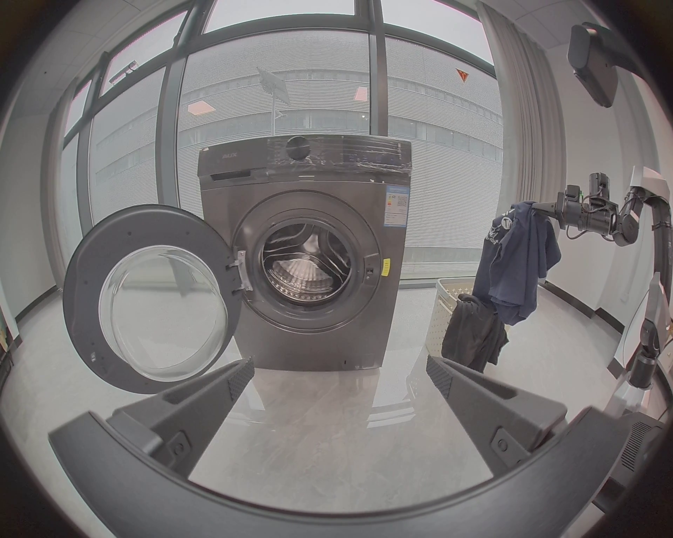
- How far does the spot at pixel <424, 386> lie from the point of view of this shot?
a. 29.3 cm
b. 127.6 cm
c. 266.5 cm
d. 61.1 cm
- d
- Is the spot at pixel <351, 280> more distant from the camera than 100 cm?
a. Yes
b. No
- b
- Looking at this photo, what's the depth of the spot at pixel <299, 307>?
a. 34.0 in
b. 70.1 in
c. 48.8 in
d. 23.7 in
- d
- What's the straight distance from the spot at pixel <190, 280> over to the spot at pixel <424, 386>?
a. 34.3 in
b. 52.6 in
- a
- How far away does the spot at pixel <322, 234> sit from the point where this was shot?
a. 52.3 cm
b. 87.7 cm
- a
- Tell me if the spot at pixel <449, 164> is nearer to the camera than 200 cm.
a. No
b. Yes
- b
